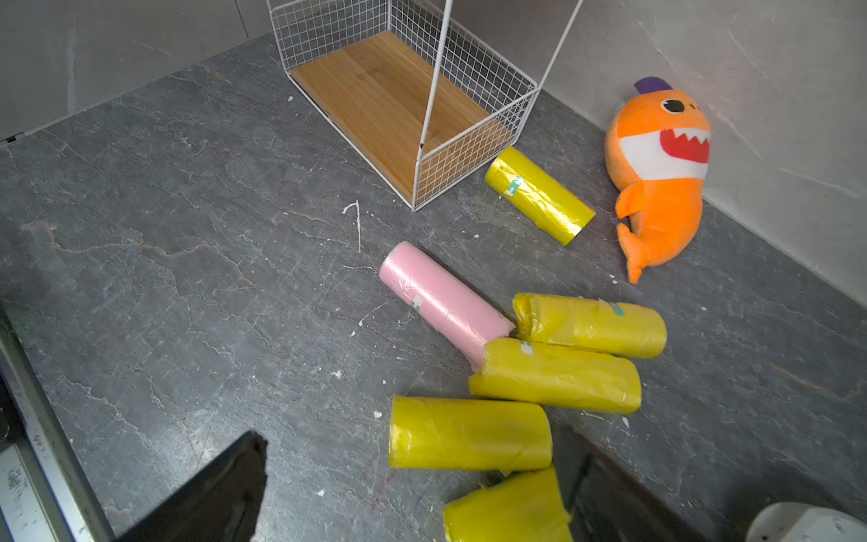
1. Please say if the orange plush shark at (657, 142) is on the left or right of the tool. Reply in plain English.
The orange plush shark is positioned to the gripper's right.
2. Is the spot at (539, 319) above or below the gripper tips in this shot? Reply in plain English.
The spot at (539, 319) appears above the gripper tips in the shot.
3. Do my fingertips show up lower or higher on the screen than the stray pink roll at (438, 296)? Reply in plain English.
The fingertips are lower in the image.
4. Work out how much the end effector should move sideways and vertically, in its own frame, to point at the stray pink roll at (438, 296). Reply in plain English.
In gripper coordinates, pointing the fingers straight at the stray pink roll at (438, 296) calls for a shift of 1.7 cm right and 6.2 cm down.
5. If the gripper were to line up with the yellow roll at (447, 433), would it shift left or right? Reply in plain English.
In this image, the yellow roll at (447, 433) sits on the gripper's right.
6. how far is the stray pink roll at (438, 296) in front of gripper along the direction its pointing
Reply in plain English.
The stray pink roll at (438, 296) lies ahead of the gripper tips, along the gripper axis, by 18.9 cm.
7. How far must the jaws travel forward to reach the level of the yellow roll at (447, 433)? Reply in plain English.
The yellow roll at (447, 433) lies ahead of the gripper tips, along the gripper axis, by 9.9 cm.
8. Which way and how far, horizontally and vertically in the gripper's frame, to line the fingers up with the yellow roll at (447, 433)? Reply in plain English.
Aligning the claw with the yellow roll at (447, 433) in gripper coordinates takes 2.2 cm right and 12.6 cm down.
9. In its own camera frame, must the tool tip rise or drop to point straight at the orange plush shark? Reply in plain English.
The gripper, to aim squarely at the orange plush shark, must move in the image up.
